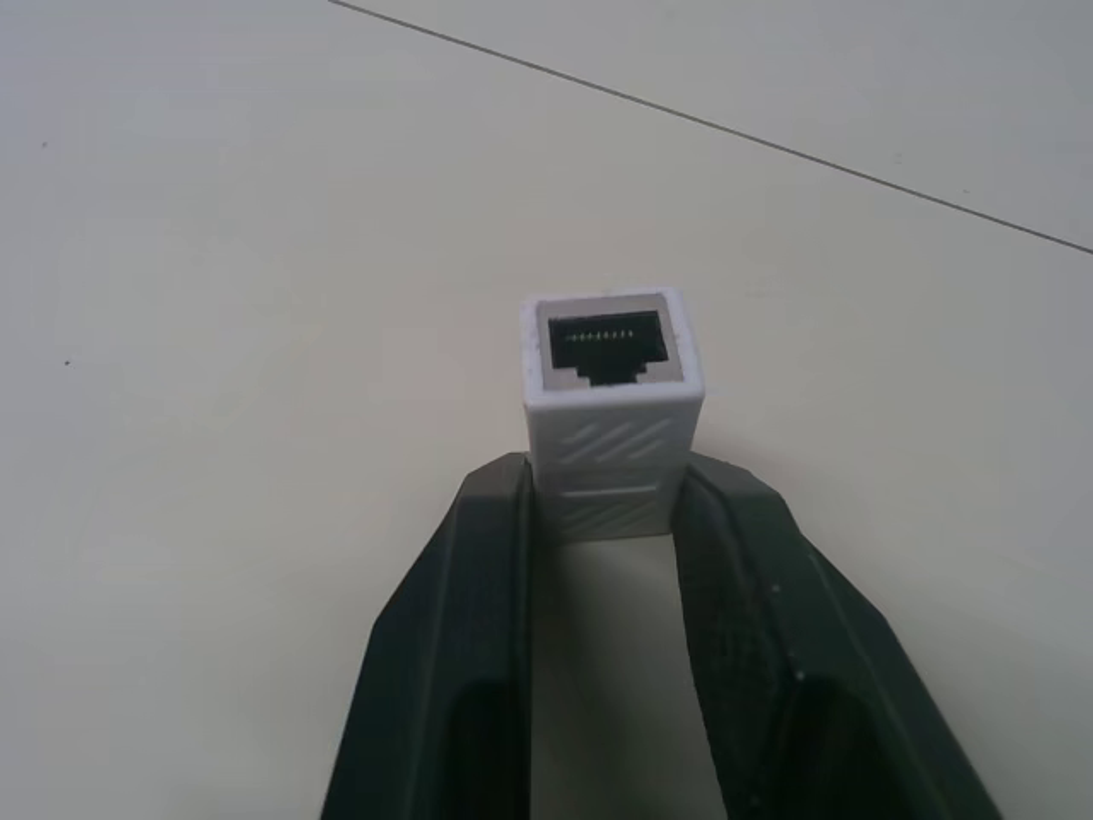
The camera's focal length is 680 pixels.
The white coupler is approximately 2.0 centimeters in width.
